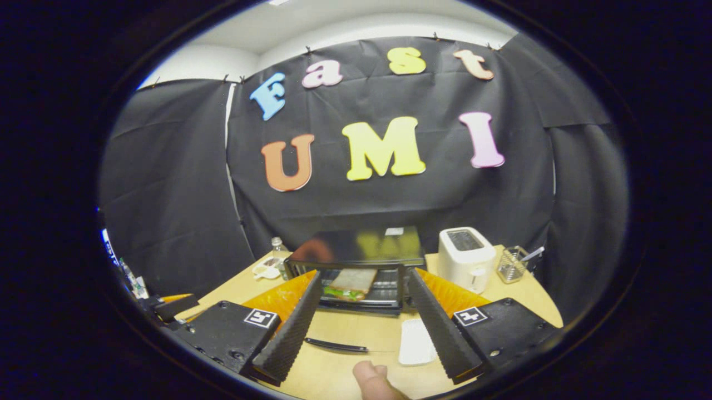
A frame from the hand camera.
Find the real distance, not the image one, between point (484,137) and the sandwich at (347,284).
Roughly 90.7 centimeters in a straight line.
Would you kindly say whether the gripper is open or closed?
It is open
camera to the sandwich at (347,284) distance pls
Somewhere near 46.9 centimeters.
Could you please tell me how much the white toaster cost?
I'm sorry, but I can't tell the toaster's price from a photo.
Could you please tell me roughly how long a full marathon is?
About 42 kilometres
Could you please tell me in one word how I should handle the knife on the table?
Carefully
